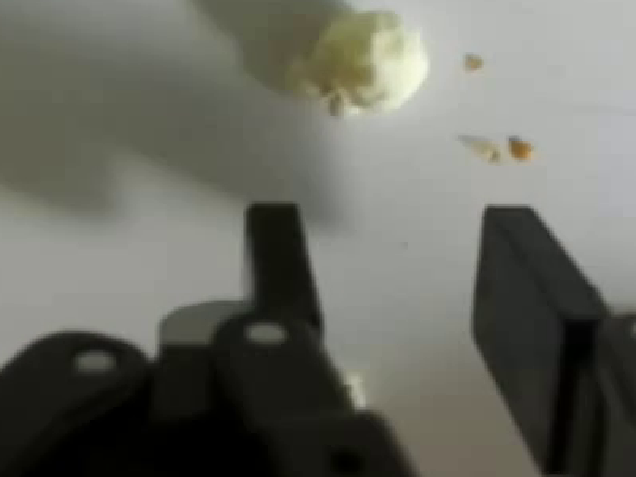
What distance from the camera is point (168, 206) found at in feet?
0.604

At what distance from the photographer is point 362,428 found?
104 mm

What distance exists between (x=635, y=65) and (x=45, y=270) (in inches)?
3.84

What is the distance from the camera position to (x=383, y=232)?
0.618 ft

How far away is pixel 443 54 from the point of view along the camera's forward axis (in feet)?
0.594

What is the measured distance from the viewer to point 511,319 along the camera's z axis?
6.27 inches

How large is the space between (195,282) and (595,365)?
7.6cm

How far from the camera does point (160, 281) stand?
0.187 meters

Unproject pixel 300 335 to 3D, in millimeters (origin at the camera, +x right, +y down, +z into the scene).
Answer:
(-2, 10, 128)

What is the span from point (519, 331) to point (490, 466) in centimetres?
5.3

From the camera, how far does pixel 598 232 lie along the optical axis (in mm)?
192

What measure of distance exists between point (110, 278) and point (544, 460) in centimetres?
7.5

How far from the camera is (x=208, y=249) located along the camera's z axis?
187 mm

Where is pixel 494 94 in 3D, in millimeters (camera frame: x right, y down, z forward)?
(27, -23, 184)

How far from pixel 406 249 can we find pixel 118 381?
0.082 metres

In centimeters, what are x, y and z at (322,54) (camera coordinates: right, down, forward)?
(0.1, -2.8, 17.7)

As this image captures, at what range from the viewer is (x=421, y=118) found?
18.4cm
